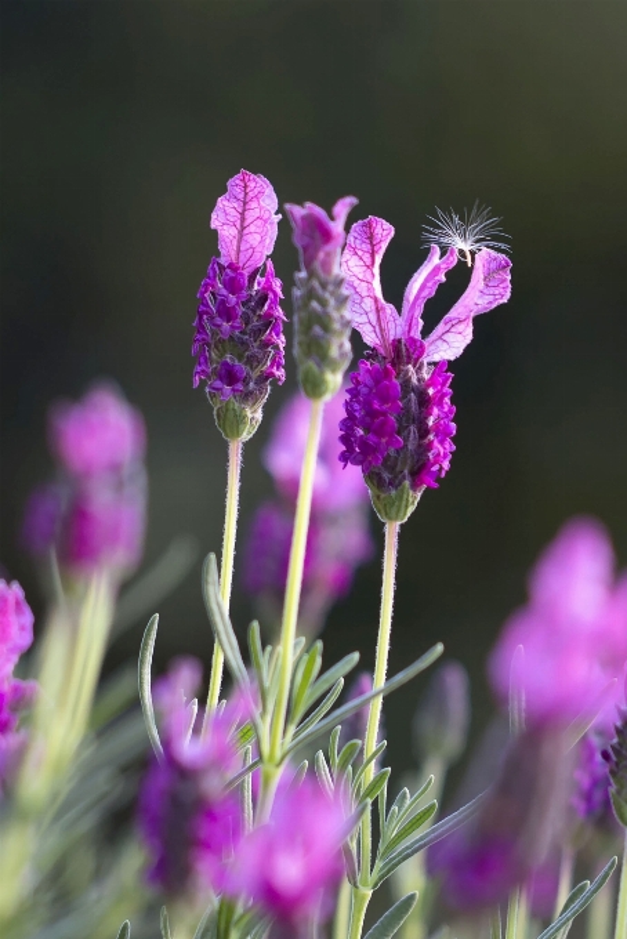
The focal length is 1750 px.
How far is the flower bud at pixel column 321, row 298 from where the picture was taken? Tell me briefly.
The flower bud at pixel column 321, row 298 sits about 26 cm away.
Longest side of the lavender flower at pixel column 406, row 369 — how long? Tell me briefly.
5 cm end to end.
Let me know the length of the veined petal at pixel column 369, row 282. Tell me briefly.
2 cm end to end.
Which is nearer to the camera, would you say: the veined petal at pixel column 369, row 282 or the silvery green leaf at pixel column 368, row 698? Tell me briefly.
The silvery green leaf is closest.
